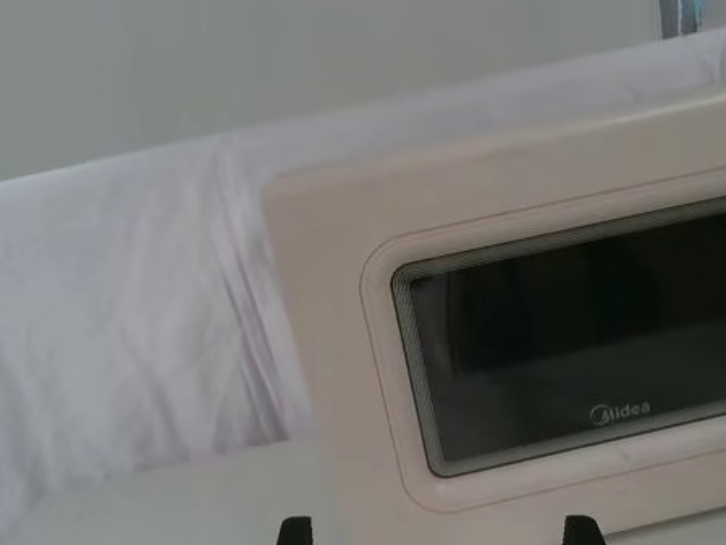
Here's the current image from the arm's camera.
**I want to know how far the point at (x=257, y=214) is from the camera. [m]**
About 0.661 metres from the camera.

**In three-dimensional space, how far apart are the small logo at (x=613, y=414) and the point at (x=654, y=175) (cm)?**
Estimated: 13.5 centimetres.

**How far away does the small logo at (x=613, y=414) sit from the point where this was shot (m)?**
I'd estimate 0.353 metres.

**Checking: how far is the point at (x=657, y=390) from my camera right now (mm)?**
Around 351 millimetres.

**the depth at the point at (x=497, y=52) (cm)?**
Somewhere near 89.2 centimetres.

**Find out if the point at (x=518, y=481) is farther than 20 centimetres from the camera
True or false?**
true

